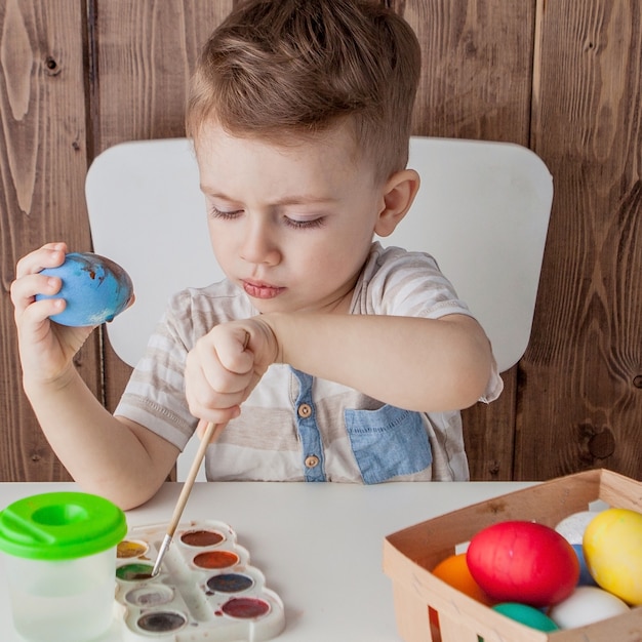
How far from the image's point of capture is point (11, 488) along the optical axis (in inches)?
35.2

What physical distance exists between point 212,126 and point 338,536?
45cm

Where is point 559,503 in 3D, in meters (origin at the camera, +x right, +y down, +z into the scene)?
(0.19, 0.15, 0.72)

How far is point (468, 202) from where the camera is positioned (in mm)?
1288

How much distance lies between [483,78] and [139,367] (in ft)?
2.39

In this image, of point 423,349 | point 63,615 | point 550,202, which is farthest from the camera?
point 550,202

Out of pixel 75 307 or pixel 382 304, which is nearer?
pixel 75 307

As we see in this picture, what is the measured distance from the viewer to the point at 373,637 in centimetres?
63

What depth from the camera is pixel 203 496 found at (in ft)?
2.92

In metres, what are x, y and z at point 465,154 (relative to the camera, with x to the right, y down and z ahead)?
(0.21, -0.24, 1.29)

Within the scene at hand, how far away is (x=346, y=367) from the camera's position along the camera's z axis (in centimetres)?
76

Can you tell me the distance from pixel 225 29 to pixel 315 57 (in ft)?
0.44

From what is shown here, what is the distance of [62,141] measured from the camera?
1.42 meters

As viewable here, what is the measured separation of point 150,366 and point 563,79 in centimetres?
82

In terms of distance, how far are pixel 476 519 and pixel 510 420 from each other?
0.91m

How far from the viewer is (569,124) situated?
1.44 metres

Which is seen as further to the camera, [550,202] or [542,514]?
[550,202]

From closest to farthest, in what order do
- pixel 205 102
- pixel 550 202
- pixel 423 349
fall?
pixel 423 349 → pixel 205 102 → pixel 550 202

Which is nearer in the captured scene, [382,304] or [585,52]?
[382,304]

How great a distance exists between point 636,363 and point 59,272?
43.0 inches

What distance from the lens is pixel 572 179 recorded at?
1458mm

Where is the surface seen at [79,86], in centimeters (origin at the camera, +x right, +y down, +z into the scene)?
(-38, -37, 140)

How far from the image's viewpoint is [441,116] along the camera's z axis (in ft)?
4.67
